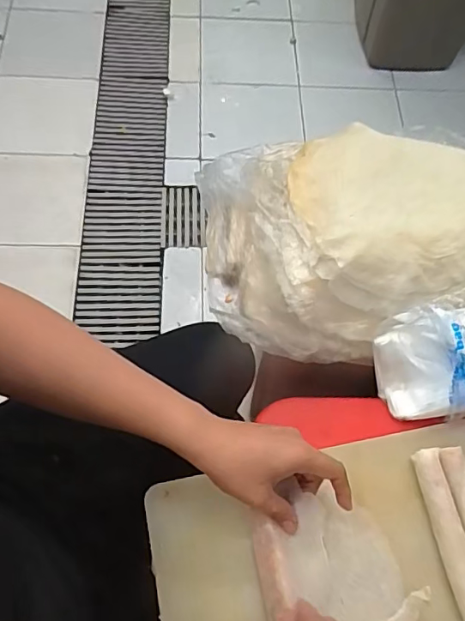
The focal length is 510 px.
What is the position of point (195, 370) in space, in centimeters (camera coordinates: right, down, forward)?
(-4.9, 7.9, 66.1)

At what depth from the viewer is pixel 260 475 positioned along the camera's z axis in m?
0.43

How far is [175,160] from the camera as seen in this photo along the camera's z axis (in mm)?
1507

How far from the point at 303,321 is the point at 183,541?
0.27 meters

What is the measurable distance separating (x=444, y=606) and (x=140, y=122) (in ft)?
4.88

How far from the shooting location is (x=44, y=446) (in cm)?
50.9

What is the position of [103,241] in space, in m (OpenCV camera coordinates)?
(-0.341, -0.178, 1.370)

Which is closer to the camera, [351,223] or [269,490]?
[269,490]

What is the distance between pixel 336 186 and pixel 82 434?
387mm

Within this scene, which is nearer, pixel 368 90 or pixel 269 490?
pixel 269 490

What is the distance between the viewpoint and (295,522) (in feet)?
1.54

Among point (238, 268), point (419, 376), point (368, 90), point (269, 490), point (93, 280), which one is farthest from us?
point (368, 90)

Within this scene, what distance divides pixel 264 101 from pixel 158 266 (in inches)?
29.88

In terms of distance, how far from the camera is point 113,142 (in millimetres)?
1536

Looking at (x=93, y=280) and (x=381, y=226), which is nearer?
(x=381, y=226)

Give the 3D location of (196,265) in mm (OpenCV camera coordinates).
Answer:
(-93, -113, 1343)

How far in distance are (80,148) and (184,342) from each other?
110.9cm

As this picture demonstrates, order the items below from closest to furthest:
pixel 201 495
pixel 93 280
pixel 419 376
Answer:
pixel 201 495 < pixel 419 376 < pixel 93 280

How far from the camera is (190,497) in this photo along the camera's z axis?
1.644ft

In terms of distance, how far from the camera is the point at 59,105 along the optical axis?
1685 millimetres

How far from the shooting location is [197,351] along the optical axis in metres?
0.66

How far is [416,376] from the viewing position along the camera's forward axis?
0.55m

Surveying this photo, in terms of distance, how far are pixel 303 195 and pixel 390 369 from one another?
220mm
